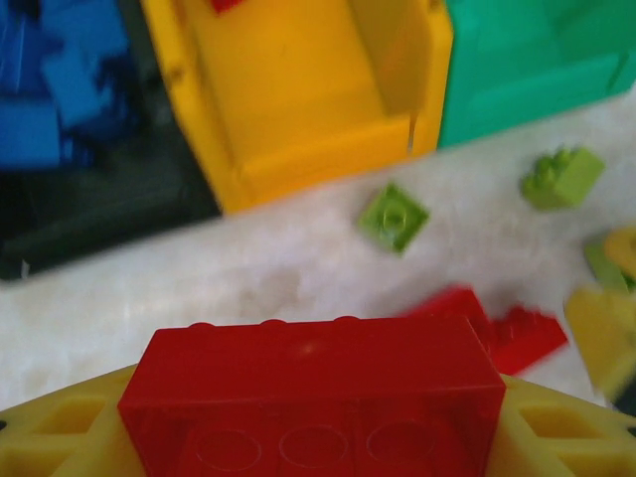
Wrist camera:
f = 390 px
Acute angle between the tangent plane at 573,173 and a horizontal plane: 2°
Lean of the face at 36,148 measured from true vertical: 88°
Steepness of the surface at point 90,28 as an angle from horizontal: 2°
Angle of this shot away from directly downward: 5°
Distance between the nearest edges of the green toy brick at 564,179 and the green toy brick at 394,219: 0.069 meters
